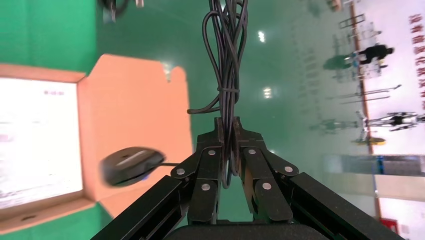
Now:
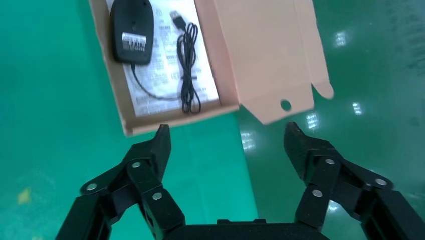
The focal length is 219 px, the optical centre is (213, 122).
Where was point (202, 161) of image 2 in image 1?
out of view
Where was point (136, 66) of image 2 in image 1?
out of view
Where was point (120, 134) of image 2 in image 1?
out of view
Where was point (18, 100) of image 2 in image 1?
out of view
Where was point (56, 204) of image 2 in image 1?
out of view
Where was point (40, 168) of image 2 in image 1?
out of view
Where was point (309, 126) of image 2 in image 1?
hidden
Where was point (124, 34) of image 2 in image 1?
out of view
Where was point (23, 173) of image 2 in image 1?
out of view
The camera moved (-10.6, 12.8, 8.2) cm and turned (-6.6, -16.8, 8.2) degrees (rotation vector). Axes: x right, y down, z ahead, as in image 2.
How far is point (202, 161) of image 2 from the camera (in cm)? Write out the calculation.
In image 1: out of view, so can't triangulate
Depth by eye: about 37.0 cm
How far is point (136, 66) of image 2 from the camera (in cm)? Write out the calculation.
In image 1: out of view, so can't triangulate
Depth by eye: about 32.3 cm
